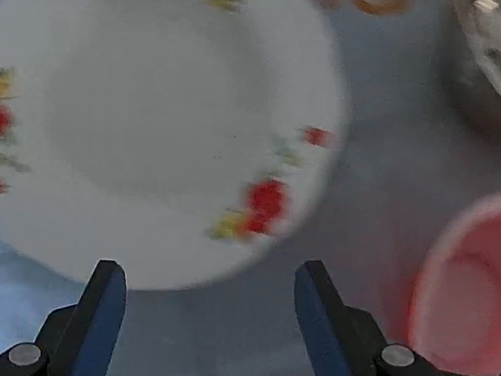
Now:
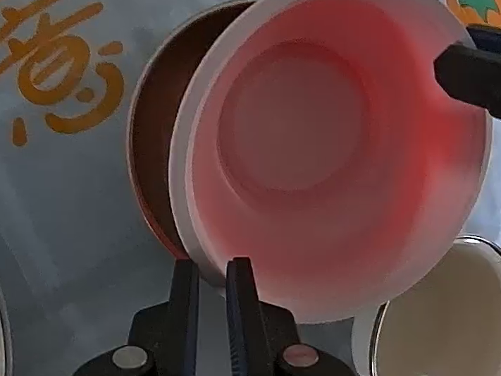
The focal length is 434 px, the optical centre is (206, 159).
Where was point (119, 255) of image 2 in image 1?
[402, 112]
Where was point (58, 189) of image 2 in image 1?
[359, 49]
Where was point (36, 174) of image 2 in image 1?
[341, 33]
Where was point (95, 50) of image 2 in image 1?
out of view
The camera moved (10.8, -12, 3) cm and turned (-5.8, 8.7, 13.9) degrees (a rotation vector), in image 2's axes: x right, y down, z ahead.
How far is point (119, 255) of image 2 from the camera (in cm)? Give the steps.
Match in image 1: (402, 112)
Lens distortion: too large to triangulate
Depth ≈ 21.0 cm
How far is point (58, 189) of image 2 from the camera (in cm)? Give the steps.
Match in image 1: (359, 49)
Lens distortion: too large to triangulate
Depth ≈ 21.1 cm
